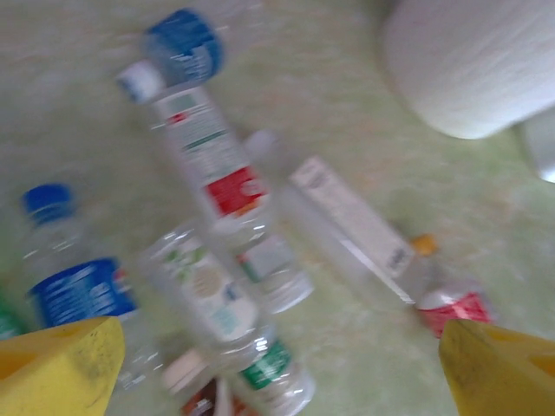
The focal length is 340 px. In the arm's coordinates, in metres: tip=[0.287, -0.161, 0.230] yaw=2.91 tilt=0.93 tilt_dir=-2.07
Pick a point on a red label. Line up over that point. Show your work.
Red label: pixel (469, 307)
Where the gripper would land: (205, 328)
Error right in the picture ≈ 0.231 m
Error up in the picture ≈ 0.022 m
Picture right, in the arm's axes = (cos(yaw), sin(yaw)) = (cos(2.91), sin(2.91)) = (-0.973, 0.230)
Picture up, in the arm's axes = (-sin(yaw), cos(yaw)) = (-0.230, -0.973)
Move = error right * picture right + error up * picture up = 0.231 * (-0.973, 0.230) + 0.022 * (-0.230, -0.973) = (-0.230, 0.032) m
Goal = tip + move = (0.287, -0.161) + (-0.230, 0.032) = (0.057, -0.129) m
Distance to move = sqrt((-0.230)^2 + 0.032^2) = 0.232 m
Lined up to begin with (within 0.02 m)? 0.232 >= 0.02, so no
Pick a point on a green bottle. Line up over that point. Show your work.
Green bottle: pixel (12, 327)
Where the gripper would land: (205, 328)
Error right in the picture ≈ -0.119 m
Error up in the picture ≈ -0.002 m
Picture right, in the arm's axes = (cos(yaw), sin(yaw)) = (cos(2.91), sin(2.91)) = (-0.973, 0.230)
Picture up, in the arm's axes = (-sin(yaw), cos(yaw)) = (-0.230, -0.973)
Move = error right * picture right + error up * picture up = -0.119 * (-0.973, 0.230) + (-0.002) * (-0.230, -0.973) = (0.116, -0.025) m
Goal = tip + move = (0.287, -0.161) + (0.116, -0.025) = (0.403, -0.186) m
Distance to move = sqrt(0.116^2 + (-0.025)^2) = 0.119 m
Lined up to begin with (within 0.02 m)? 0.119 >= 0.02, so no
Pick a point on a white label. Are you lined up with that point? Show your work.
White label: pixel (390, 253)
Where the gripper would land: (205, 328)
Error right in the picture ≈ 0.153 m
Error up in the picture ≈ 0.065 m
Picture right, in the arm's axes = (cos(yaw), sin(yaw)) = (cos(2.91), sin(2.91)) = (-0.973, 0.230)
Picture up, in the arm's axes = (-sin(yaw), cos(yaw)) = (-0.230, -0.973)
Move = error right * picture right + error up * picture up = 0.153 * (-0.973, 0.230) + 0.065 * (-0.230, -0.973) = (-0.164, -0.028) m
Goal = tip + move = (0.287, -0.161) + (-0.164, -0.028) = (0.123, -0.189) m
Distance to move = sqrt((-0.164)^2 + (-0.028)^2) = 0.166 m
Lined up (within 0.02 m)? 0.166 >= 0.02, so no
